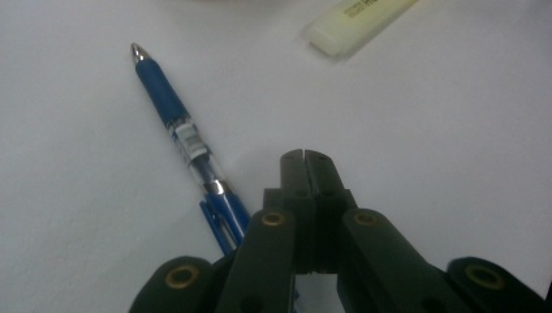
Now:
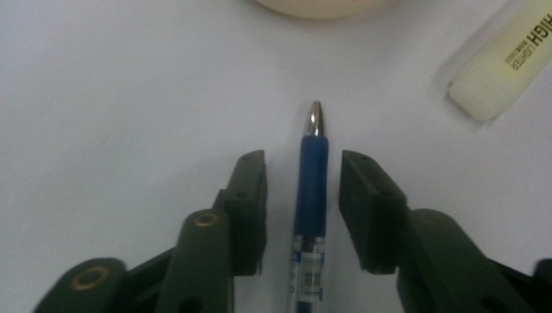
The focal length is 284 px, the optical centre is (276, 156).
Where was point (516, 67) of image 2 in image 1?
[351, 16]
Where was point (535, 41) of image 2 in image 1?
[367, 2]
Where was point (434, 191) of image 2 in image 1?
[294, 104]
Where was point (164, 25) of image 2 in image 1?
out of view
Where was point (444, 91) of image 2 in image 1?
[308, 41]
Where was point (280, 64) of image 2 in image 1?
[177, 21]
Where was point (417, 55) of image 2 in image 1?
[288, 18]
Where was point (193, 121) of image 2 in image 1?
[97, 54]
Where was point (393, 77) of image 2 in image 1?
[267, 31]
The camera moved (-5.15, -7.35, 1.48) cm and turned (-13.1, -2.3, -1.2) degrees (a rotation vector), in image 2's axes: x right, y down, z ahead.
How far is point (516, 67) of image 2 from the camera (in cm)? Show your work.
Same point in image 1: (351, 16)
Lens distortion: small
With the camera's turn undone = (351, 16) rotated by (13.1, 2.3, 1.2) degrees = (381, -77)
Disparity in y = -77 - 67 = -144 px
Pixels from centre = -77 - 156 = -233 px
Depth = (focal length * move down - pixels from centre * move ahead) / disparity = (284 * (-7.35) - (-233) * 1.48) / (-144) = (-2087.4 - (-344.84)) / (-144) = -1742.56 / (-144) = 12.1 cm
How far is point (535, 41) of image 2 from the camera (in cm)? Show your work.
Same point in image 1: (367, 2)
Lens distortion: small
With the camera's turn undone = (367, 2) rotated by (13.1, 2.3, 1.2) degrees = (402, -97)
Disparity in y = -97 - 41 = -138 px
Pixels from centre = -97 - 156 = -253 px
Depth = (focal length * move down - pixels from centre * move ahead) / disparity = (284 * (-7.35) - (-253) * 1.48) / (-138) = (-2087.4 - (-374.44)) / (-138) = -1712.96 / (-138) = 12.4 cm
